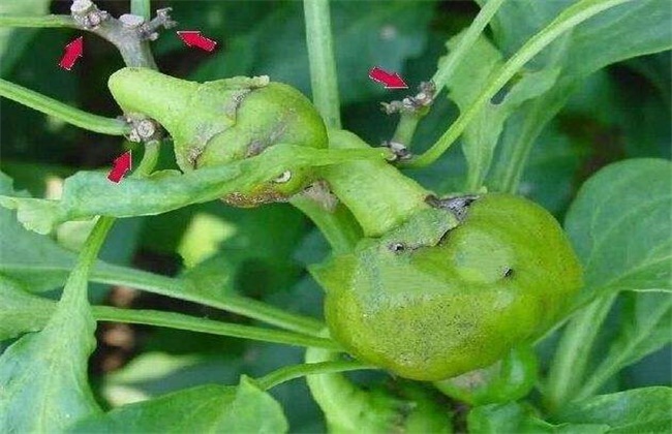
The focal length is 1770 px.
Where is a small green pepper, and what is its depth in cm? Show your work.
Location: (443, 274)
Edges: (314, 266), (575, 292)
Size in the image = sqrt((575 - 314)^2 + (292 - 266)^2) = 262 px
True size ≈ 4.4 cm
Distance from the camera = focal length * true size / size in the image = 1770 * 4.4 / 262 = 29.7 cm
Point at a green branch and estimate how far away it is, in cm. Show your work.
Location: (208, 327)
Edges: (92, 308), (338, 345)
Size in the image = sqrt((338 - 92)^2 + (345 - 308)^2) = 249 px
True size ≈ 4.5 cm
Distance from the camera = focal length * true size / size in the image = 1770 * 4.5 / 249 = 32.0 cm
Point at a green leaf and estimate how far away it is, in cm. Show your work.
Location: (492, 111)
Edges: (474, 189), (496, 49)
Size in the image = sqrt((496 - 474)^2 + (189 - 49)^2) = 142 px
True size ≈ 2.8 cm
Distance from the camera = focal length * true size / size in the image = 1770 * 2.8 / 142 = 34.9 cm
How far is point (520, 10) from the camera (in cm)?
36.2
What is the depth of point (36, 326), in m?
0.323
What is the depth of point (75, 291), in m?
0.308
